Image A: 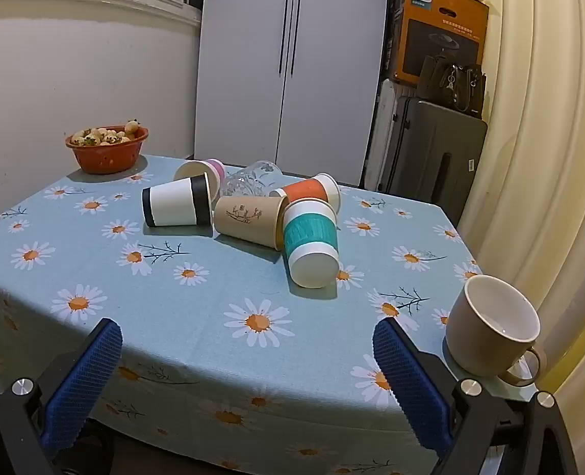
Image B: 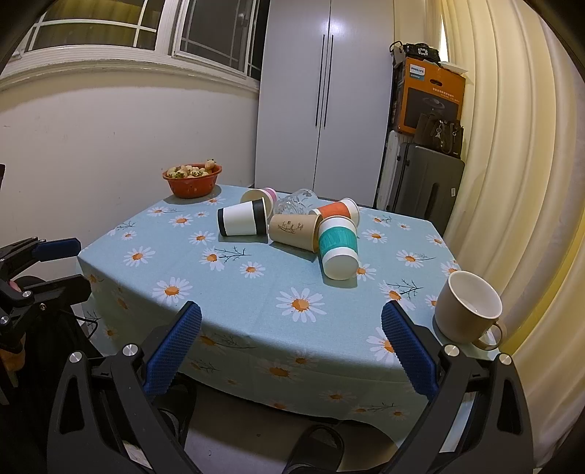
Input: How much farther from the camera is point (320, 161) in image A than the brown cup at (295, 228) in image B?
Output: 1378 mm
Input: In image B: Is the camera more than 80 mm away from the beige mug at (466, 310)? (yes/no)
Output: yes
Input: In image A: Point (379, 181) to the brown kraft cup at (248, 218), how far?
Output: 1287 mm
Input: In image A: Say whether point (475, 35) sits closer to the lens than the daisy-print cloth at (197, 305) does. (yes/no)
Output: no
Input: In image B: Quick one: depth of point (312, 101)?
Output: 1431 mm
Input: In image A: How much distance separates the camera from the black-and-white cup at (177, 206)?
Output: 387 mm
